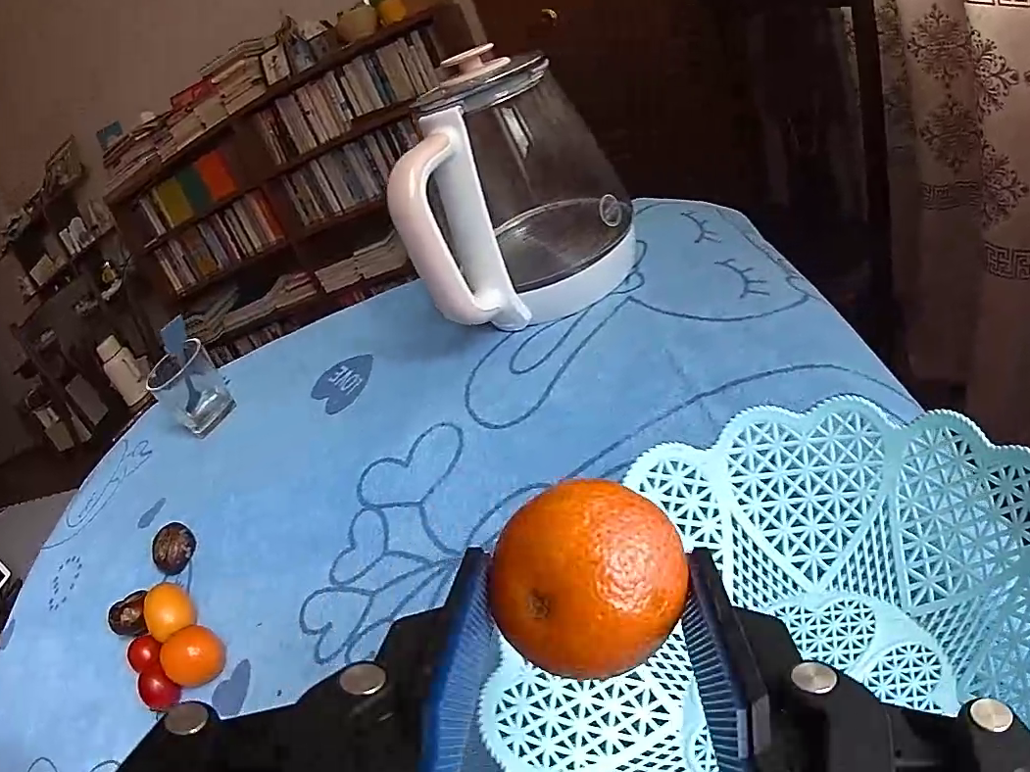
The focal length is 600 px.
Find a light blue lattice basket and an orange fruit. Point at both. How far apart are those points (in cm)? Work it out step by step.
Light blue lattice basket: pixel (918, 557), depth ~ 20.5 cm
Orange fruit: pixel (586, 566), depth ~ 10.0 cm
Difference across the image ~ 13.4 cm
Depth difference = 20.5 - 10.0 = 10.5 cm
Distance = sqrt(difference across the image**2 + depth difference**2) = sqrt(13.4**2 + 10.5**2) = 17.0 cm
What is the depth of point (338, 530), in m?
0.339
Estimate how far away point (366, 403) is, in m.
0.437
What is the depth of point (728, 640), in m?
0.086
